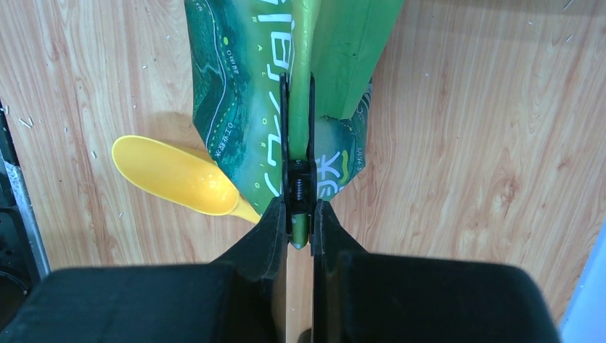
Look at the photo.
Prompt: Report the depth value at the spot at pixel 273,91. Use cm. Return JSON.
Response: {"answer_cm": 16.9}

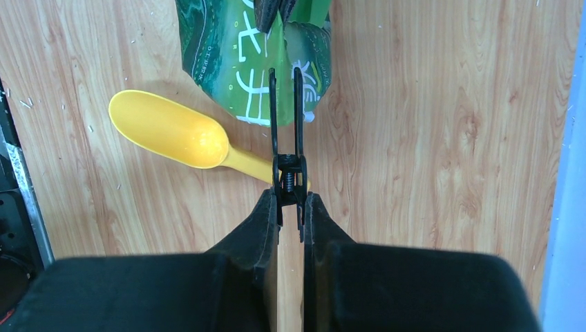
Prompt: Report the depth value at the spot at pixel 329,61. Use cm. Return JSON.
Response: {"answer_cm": 25.9}

